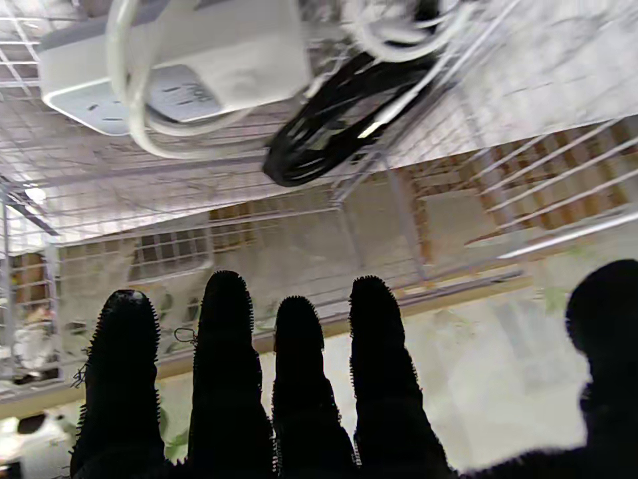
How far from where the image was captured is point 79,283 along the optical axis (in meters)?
0.706

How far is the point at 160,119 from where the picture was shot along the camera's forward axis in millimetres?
171

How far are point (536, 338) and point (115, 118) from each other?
71.0 centimetres

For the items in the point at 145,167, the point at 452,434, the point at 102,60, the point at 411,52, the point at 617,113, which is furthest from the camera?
the point at 452,434

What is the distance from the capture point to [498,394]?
61.2 cm

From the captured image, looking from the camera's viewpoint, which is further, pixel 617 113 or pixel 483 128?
pixel 617 113

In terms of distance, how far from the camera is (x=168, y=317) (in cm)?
68.8

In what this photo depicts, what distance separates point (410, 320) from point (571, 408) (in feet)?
0.952

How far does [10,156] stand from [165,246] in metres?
0.484

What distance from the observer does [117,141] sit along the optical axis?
284mm

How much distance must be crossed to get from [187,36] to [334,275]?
58.6 cm

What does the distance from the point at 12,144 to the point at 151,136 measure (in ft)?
0.554

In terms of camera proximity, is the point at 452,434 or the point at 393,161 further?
the point at 452,434

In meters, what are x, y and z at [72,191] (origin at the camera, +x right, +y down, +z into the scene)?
(-0.243, -0.048, 0.351)

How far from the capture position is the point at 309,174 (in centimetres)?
28.3

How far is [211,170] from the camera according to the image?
38.4cm

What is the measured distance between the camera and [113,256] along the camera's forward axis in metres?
0.727

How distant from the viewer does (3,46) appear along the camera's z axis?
0.599ft

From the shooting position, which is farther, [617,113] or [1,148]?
[617,113]

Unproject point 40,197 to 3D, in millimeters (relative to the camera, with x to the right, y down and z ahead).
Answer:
(-266, -41, 340)

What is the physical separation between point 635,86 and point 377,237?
43.0 cm

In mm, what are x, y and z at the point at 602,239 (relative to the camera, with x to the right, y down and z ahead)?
(551, 1, 712)

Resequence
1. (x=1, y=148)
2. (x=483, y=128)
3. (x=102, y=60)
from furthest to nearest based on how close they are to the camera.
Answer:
1. (x=483, y=128)
2. (x=1, y=148)
3. (x=102, y=60)
